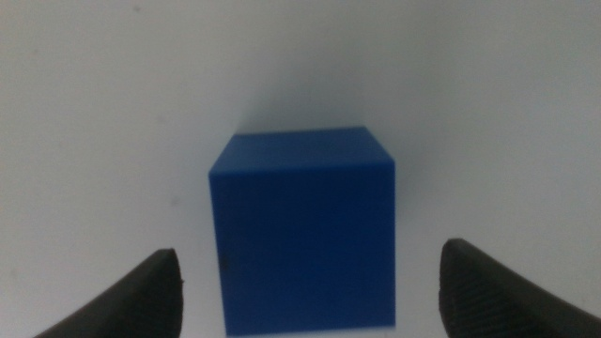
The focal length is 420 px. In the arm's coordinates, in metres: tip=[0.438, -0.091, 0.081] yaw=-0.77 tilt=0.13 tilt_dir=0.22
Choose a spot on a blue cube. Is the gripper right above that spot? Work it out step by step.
Blue cube: pixel (305, 228)
Going straight down, the gripper lands at: (311, 263)
Gap right in the image: about -0.001 m
Gap up in the image: about 0.011 m
Image right, in the arm's axes = (cos(yaw), sin(yaw)) = (cos(-0.77), sin(-0.77)) = (0.718, -0.696)
Image up, in the arm's axes = (-sin(yaw), cos(yaw)) = (0.696, 0.718)
Move = gap right * image right + gap up * image up = -0.001 * (0.718, -0.696) + 0.011 * (0.696, 0.718) = (0.007, 0.009) m
Target = tip + move = (0.438, -0.091) + (0.007, 0.009) = (0.445, -0.082) m
Length of the move = sqrt(0.007^2 + 0.009^2) = 0.011 m
Lined up (within 0.02 m)? 0.011 < 0.02, so yes
